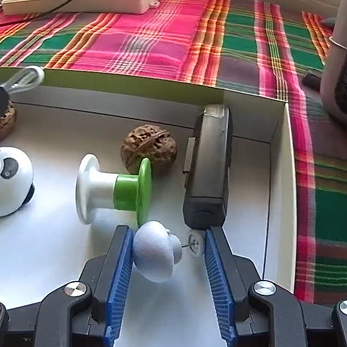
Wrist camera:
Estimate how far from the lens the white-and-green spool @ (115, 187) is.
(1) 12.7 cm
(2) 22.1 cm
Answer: (1) 12.7 cm
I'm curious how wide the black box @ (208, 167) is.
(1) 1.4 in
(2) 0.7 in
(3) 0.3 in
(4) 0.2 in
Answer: (2) 0.7 in
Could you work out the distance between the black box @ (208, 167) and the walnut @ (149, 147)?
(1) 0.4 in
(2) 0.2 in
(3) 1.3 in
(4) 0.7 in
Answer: (3) 1.3 in
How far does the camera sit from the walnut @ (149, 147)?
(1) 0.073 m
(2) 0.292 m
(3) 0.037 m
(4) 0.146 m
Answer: (4) 0.146 m
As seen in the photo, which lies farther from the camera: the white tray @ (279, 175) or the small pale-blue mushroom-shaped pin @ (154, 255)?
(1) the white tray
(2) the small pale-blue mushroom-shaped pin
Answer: (1) the white tray
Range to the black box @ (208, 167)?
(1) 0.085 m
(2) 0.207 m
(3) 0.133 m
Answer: (3) 0.133 m
